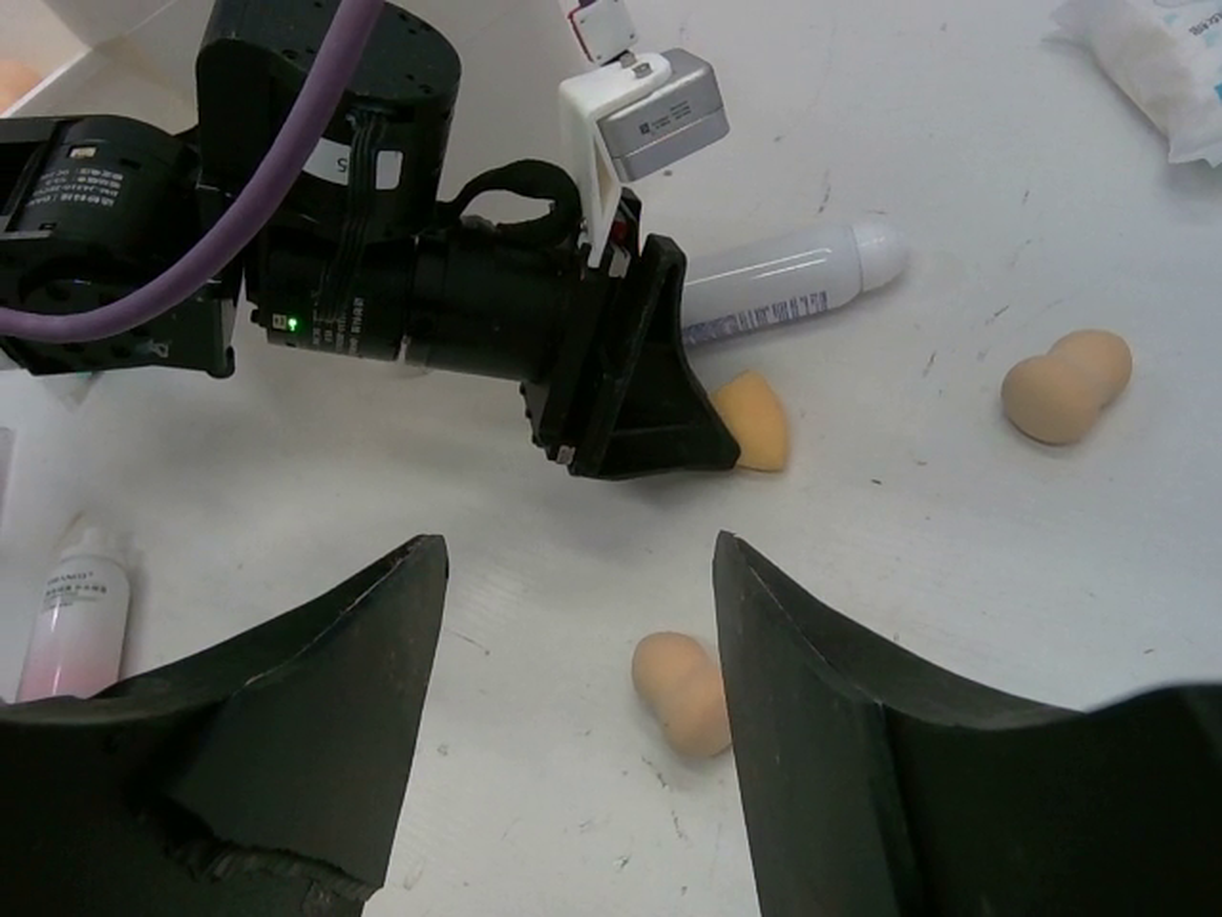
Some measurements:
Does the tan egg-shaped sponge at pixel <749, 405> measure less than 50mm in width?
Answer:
yes
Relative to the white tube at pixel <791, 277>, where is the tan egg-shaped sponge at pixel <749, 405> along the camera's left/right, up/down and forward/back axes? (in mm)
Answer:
26 to the left, 66 down, 25 back
